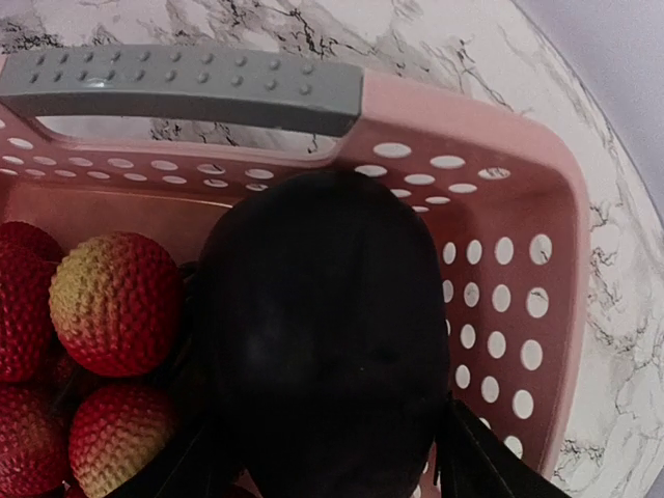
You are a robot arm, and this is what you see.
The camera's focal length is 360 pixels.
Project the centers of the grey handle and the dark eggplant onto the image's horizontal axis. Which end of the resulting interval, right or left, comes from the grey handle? left
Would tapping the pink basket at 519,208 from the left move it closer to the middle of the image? no
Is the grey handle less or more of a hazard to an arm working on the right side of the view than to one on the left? less
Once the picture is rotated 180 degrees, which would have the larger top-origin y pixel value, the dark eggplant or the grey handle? the grey handle
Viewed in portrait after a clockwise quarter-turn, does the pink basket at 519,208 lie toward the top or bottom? bottom
